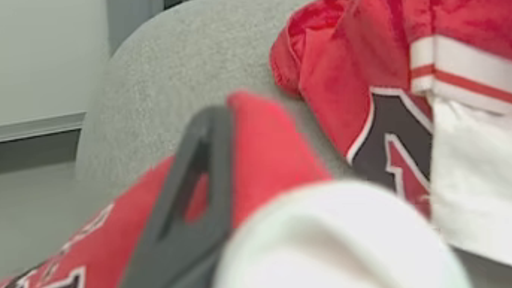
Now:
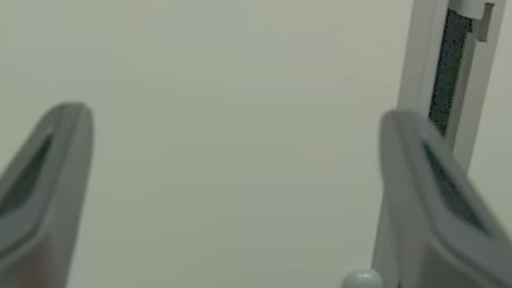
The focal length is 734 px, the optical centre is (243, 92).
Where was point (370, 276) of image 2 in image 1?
out of view
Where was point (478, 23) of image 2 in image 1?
out of view
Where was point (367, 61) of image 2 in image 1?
out of view
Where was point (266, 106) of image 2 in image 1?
out of view
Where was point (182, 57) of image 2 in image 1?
out of view
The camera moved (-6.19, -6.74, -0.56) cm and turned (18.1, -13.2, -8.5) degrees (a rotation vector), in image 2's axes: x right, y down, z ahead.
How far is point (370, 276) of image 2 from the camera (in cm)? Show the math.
Match in image 1: out of view, so can't triangulate
Depth by eye ≈ 67.4 cm
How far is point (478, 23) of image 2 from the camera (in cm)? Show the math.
Match in image 1: out of view, so can't triangulate
Depth by eye ≈ 60.7 cm
